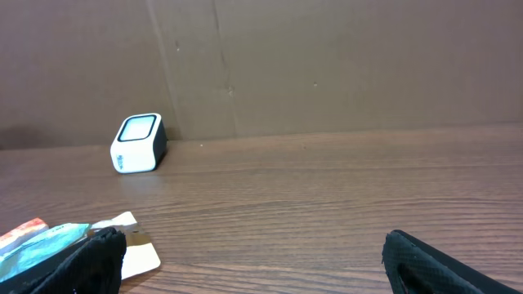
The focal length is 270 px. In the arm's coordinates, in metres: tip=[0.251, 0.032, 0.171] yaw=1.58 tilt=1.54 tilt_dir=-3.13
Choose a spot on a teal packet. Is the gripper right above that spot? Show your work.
Teal packet: at (51, 241)
Going straight down, the gripper lands: below the picture
Offset right in the picture ~ -0.269 m
Offset up in the picture ~ 0.160 m
Picture right, in the arm's axes = (cos(yaw), sin(yaw)) = (cos(1.58), sin(1.58)) = (-0.009, 1.000)
Picture up, in the arm's axes = (-sin(yaw), cos(yaw)) = (-1.000, -0.009)
Move = offset right * picture right + offset up * picture up = -0.269 * (-0.009, 1.000) + 0.160 * (-1.000, -0.009) = (-0.158, -0.270) m
New position = tip + move = (0.251, 0.032) + (-0.158, -0.270) = (0.093, -0.238) m
Length of the move = sqrt((-0.158)**2 + (-0.270)**2) = 0.313 m
Lined up (within 0.02 m)? 0.313 >= 0.02, so no
